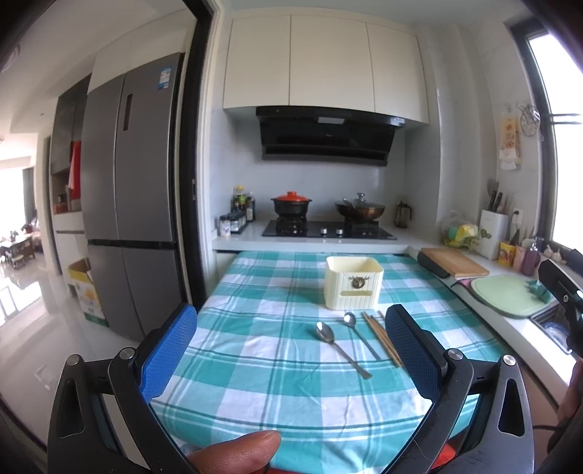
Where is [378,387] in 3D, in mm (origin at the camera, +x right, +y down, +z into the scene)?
(170, 281, 342)

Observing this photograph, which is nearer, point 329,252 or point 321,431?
point 321,431

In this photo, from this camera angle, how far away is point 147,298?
3.744 ft

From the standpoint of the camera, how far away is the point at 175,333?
86mm

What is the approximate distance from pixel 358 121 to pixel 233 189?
3.038 ft

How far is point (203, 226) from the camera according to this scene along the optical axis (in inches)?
39.68

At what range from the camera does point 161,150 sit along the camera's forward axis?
35.90 inches

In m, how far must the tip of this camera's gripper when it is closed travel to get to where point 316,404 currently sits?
0.315

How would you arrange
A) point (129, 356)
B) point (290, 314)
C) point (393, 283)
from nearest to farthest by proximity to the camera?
point (129, 356) < point (290, 314) < point (393, 283)

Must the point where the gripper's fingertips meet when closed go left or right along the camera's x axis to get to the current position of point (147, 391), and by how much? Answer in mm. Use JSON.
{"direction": "left", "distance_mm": 53}

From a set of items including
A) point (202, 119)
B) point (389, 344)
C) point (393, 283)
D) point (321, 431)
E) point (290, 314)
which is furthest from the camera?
point (202, 119)

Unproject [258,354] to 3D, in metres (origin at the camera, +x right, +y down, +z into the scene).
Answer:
(-0.069, 0.248, 0.447)

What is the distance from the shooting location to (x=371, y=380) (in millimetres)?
362

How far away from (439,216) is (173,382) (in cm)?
140.9

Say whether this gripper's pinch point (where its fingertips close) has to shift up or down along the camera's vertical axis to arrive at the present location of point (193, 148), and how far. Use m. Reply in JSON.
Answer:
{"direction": "up", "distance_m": 0.453}

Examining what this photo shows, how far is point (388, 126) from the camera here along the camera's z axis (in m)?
1.168

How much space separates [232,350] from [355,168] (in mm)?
1451

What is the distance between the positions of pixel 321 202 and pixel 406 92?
0.987 meters

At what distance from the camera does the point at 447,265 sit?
72.3 centimetres

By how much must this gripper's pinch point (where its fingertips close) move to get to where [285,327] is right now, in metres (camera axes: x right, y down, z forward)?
(-0.011, 0.186, 0.418)

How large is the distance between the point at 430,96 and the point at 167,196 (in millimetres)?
1615

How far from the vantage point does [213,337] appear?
48.7 centimetres

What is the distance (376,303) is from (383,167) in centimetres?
122.9

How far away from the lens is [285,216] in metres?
1.318

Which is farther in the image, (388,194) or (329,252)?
(388,194)

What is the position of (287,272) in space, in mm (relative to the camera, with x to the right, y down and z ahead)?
(-8, 123, 883)

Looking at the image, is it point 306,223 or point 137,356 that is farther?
point 306,223
